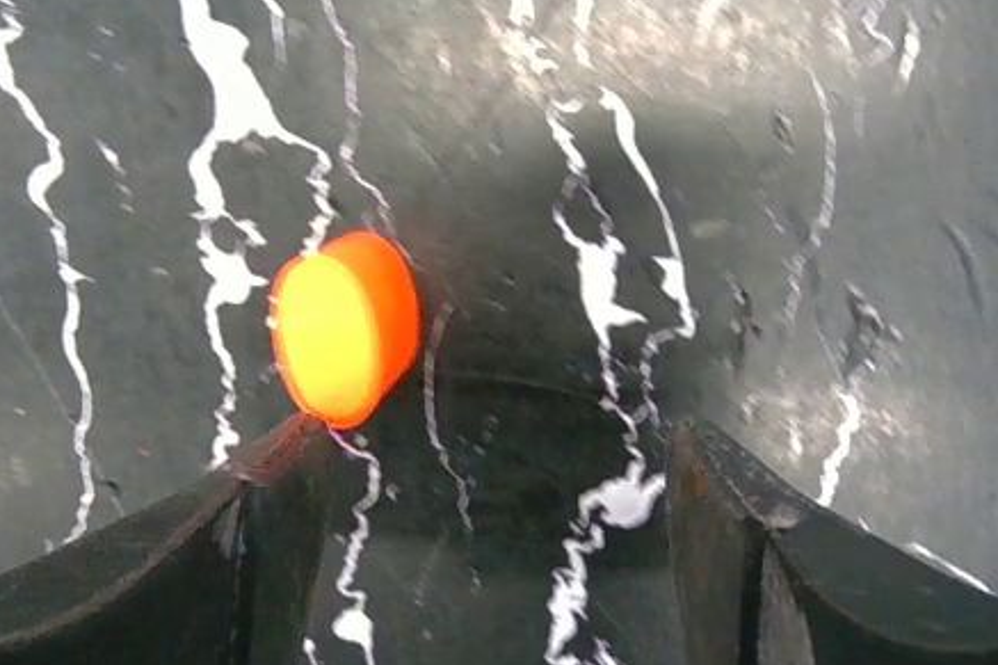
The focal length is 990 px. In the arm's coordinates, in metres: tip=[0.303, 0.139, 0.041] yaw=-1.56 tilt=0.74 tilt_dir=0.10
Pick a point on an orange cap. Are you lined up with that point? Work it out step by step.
Orange cap: at (343, 325)
Going straight down, the gripper lands at: (511, 398)
Error right in the picture ~ -0.021 m
Error up in the picture ~ 0.017 m
Picture right, in the arm's axes = (cos(yaw), sin(yaw)) = (cos(-1.56), sin(-1.56)) = (0.011, -1.000)
Picture up, in the arm's axes = (-sin(yaw), cos(yaw)) = (1.000, 0.011)
Move = error right * picture right + error up * picture up = -0.021 * (0.011, -1.000) + 0.017 * (1.000, 0.011) = (0.017, 0.021) m
Target = tip + move = (0.303, 0.139) + (0.017, 0.021) = (0.320, 0.160) m
Distance to move = sqrt(0.017**2 + 0.021**2) = 0.027 m
Lined up (within 0.02 m)? 0.027 >= 0.02, so no
